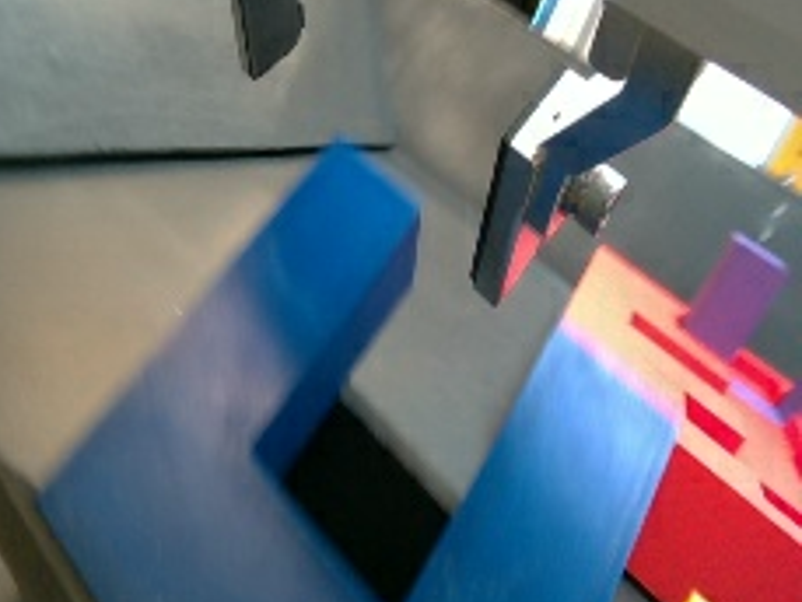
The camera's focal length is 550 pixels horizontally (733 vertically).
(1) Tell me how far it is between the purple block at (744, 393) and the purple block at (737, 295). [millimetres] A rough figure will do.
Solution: ~52 millimetres
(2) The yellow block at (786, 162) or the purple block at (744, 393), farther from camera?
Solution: The yellow block
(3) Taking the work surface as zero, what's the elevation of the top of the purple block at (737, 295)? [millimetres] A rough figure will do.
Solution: ~105 millimetres
